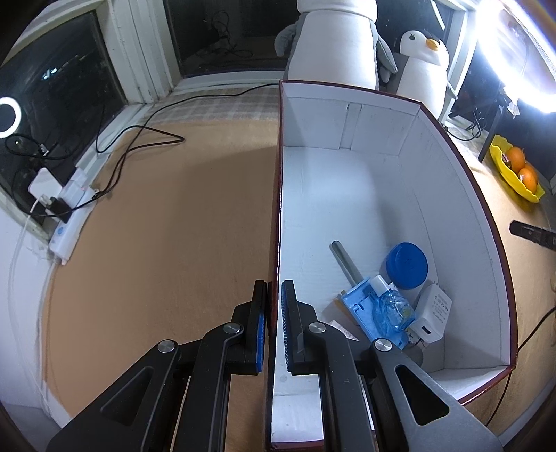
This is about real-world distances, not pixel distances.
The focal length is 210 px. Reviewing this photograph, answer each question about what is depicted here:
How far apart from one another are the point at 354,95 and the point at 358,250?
18.1 centimetres

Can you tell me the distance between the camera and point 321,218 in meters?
0.226

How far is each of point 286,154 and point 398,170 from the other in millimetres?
164

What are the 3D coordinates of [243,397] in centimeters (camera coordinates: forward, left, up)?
(14.5, 2.7, -14.6)

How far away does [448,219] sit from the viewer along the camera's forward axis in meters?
0.173

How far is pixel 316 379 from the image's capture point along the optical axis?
0.151 meters

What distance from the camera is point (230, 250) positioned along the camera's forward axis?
214 millimetres

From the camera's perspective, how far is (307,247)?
0.211 meters

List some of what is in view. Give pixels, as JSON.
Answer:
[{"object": "red box", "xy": [278, 216]}]

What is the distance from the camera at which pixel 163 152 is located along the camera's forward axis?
29.6 centimetres

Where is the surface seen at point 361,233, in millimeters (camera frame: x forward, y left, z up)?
(217, -94, -2)

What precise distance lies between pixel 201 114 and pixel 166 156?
124mm

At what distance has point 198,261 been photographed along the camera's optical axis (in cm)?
20.8

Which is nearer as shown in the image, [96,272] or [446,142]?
[446,142]

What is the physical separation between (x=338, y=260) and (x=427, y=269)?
0.102 m

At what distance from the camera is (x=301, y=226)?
0.222 metres

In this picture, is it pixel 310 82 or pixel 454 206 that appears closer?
pixel 454 206

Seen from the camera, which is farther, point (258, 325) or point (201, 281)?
point (201, 281)
